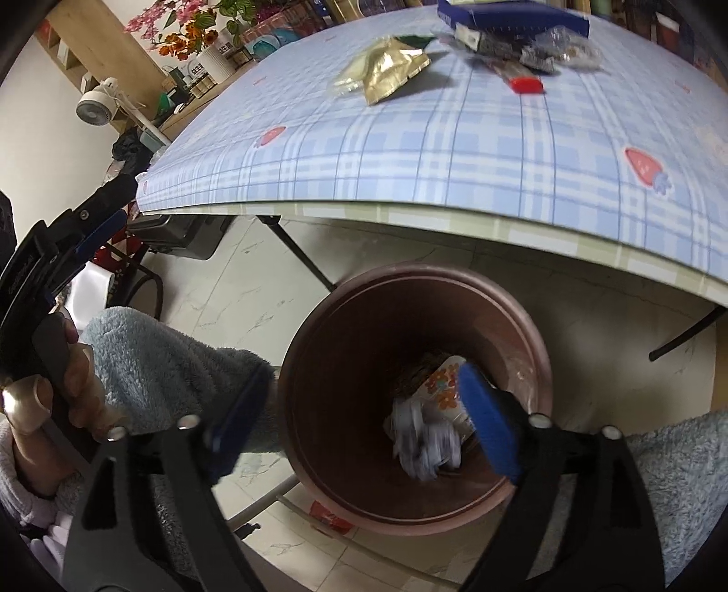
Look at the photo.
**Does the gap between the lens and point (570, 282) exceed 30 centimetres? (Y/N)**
Y.

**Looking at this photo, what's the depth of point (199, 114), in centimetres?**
43.6 centimetres.

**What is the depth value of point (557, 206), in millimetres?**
100 millimetres.

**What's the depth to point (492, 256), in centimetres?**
60.6 centimetres.

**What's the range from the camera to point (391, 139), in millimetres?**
141 millimetres.

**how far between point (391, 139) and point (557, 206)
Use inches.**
3.8 inches.

